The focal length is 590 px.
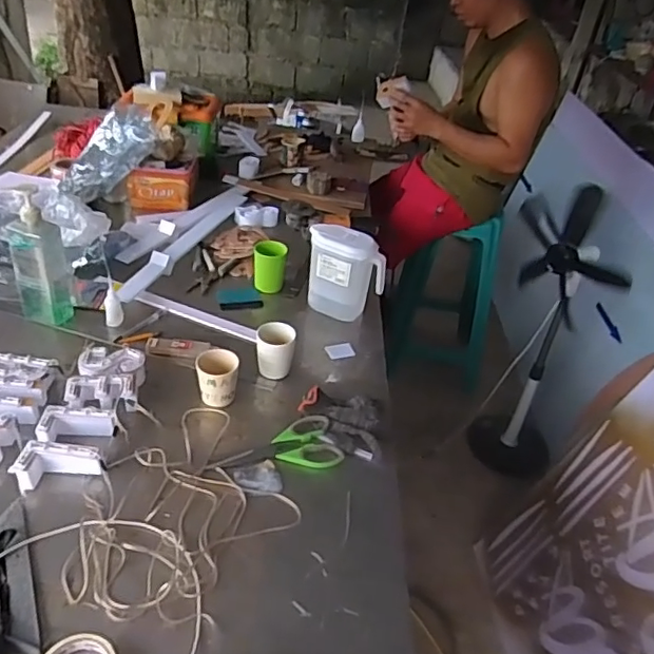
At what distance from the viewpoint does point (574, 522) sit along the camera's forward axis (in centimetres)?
146.3

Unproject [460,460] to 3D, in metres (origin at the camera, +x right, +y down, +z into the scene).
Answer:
(0.436, 0.436, 1.932)

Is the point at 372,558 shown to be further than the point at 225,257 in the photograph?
No

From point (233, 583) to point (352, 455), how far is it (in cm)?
29.5

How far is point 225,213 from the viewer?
5.499ft

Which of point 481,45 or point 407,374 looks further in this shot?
point 407,374

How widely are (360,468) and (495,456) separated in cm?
125.3

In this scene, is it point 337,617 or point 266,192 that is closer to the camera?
point 337,617

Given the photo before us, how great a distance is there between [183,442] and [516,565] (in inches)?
40.74

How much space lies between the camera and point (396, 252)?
2.188 metres

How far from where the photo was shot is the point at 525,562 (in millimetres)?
1543

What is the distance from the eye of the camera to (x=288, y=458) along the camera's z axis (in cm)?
98.5

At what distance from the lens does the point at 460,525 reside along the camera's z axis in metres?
1.833

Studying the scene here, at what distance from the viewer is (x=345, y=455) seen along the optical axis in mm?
1003

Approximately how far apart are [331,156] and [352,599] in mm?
1663

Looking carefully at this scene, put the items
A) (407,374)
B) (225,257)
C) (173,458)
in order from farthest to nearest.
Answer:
(407,374) → (225,257) → (173,458)

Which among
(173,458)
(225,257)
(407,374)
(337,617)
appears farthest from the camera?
(407,374)

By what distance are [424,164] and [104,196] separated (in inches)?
41.23

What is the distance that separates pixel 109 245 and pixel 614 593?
1393 mm

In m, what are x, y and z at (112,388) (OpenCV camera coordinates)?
(-0.373, 0.107, 1.028)

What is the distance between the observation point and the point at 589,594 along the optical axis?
135.6 centimetres

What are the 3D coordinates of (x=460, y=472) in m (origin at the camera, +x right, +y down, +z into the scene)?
(0.430, 0.468, 1.907)

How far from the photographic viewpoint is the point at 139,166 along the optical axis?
5.337 ft
